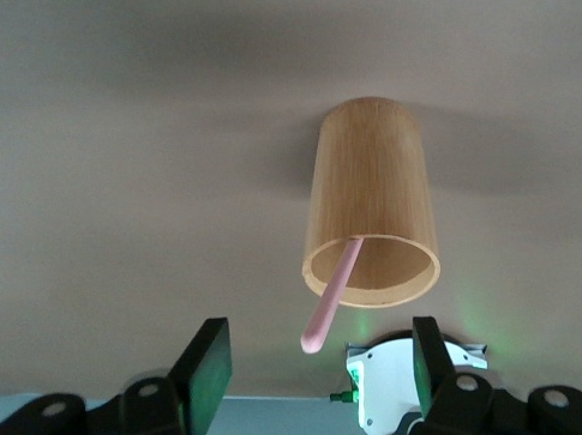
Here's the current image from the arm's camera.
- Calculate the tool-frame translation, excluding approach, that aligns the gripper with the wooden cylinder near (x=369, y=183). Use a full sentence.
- To center the wooden cylinder near (x=369, y=183) on the tool axis, the gripper moves 0.9 in right and 1.3 in up.
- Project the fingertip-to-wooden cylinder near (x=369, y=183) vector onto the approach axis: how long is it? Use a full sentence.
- In the gripper's forward direction, the gap from the tips to the wooden cylinder near (x=369, y=183) measures 5.3 in.
